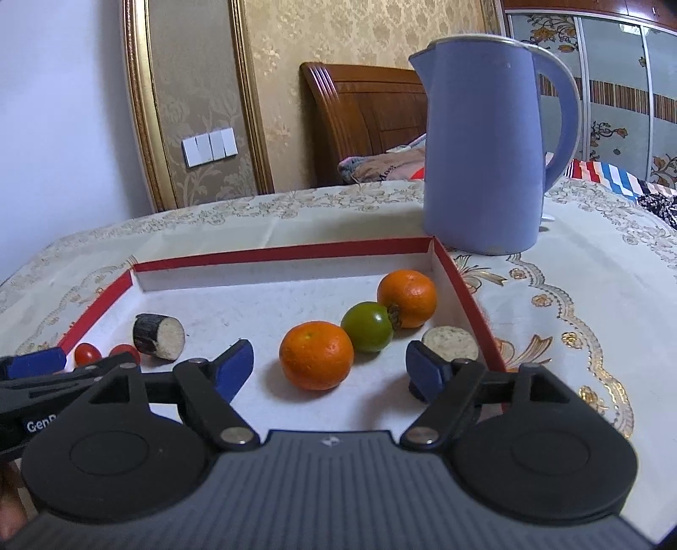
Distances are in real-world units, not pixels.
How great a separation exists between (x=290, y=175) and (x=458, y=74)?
0.971m

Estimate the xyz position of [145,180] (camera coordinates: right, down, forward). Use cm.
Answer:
(-55.0, -26.3, 80.5)

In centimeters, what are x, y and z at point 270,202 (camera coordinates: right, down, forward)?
(-10.6, -11.7, 55.0)

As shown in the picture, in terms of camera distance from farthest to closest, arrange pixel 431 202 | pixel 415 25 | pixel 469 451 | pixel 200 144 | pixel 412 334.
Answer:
pixel 415 25 → pixel 200 144 → pixel 431 202 → pixel 412 334 → pixel 469 451

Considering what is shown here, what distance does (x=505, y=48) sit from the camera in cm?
21.8

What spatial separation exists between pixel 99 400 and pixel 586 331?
11.55 inches

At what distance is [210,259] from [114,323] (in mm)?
124

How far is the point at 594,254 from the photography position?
0.274 m

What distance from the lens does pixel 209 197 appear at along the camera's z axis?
0.958 meters

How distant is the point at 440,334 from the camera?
0.525 ft

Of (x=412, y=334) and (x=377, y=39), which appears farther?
(x=377, y=39)

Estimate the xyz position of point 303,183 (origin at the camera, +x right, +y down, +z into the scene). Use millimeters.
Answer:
(-105, -332, 1217)

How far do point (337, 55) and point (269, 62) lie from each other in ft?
1.146

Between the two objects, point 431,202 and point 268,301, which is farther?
point 431,202

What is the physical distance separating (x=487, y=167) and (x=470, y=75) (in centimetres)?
9.6

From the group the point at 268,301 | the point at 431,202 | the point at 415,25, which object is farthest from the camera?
the point at 415,25

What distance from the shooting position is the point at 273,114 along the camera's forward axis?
3.447 ft

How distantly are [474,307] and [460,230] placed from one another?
15.3 centimetres

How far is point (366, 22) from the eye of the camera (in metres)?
1.175

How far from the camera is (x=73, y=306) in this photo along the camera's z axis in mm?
314

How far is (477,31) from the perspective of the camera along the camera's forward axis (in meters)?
1.809

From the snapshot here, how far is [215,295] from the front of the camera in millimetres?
293

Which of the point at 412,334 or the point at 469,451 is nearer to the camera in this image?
the point at 469,451
